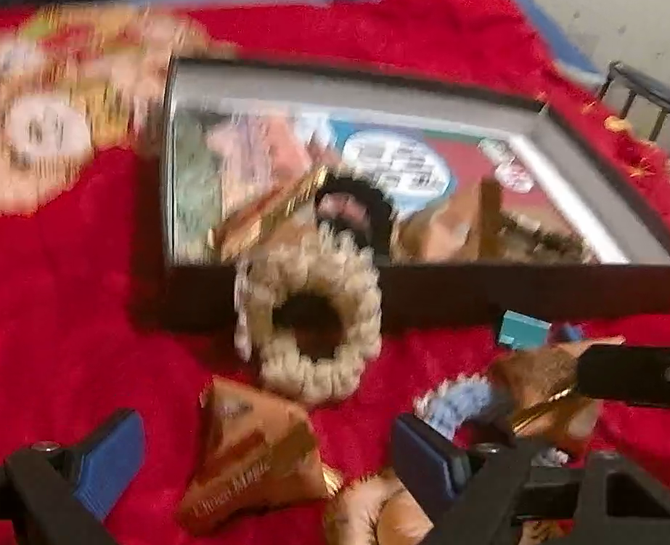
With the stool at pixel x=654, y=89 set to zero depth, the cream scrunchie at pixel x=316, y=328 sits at -41 inches.
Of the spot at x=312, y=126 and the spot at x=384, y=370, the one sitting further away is the spot at x=312, y=126.
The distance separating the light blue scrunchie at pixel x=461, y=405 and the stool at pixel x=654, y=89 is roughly 57 inches.
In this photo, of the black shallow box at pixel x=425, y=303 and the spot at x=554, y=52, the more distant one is the spot at x=554, y=52.
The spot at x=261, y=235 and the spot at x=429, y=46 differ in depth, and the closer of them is the spot at x=261, y=235.
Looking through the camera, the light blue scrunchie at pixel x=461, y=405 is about 8 inches away.
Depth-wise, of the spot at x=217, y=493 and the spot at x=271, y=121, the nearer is the spot at x=217, y=493.
